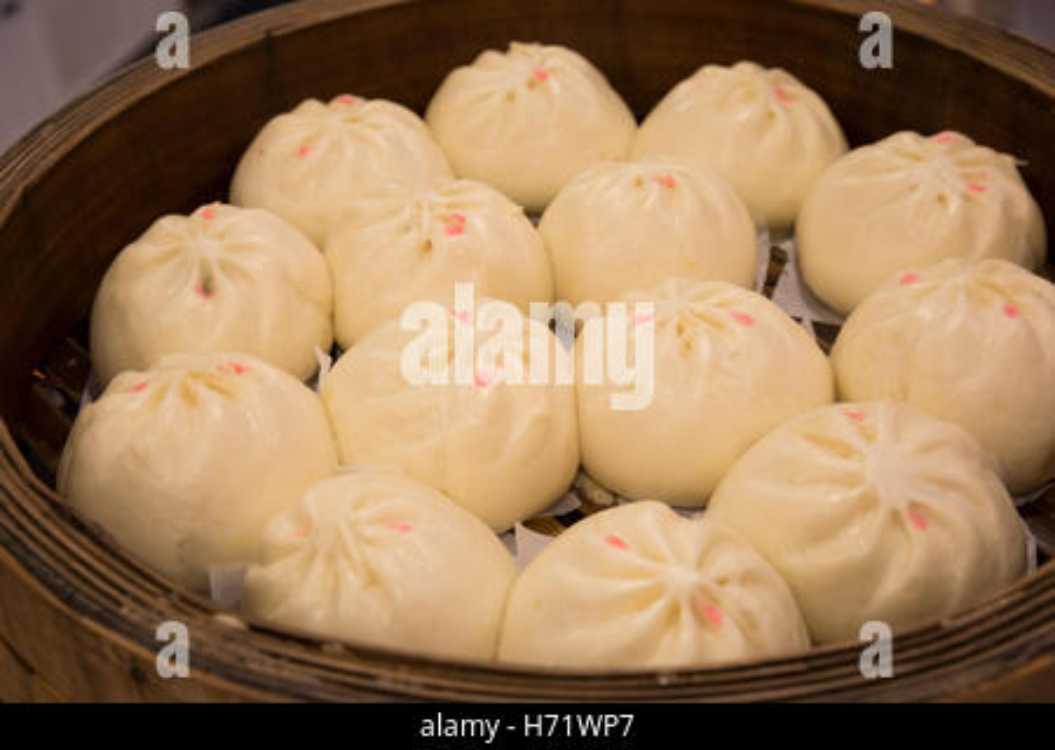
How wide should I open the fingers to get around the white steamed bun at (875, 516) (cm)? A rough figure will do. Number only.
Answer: 9
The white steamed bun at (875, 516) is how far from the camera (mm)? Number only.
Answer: 490
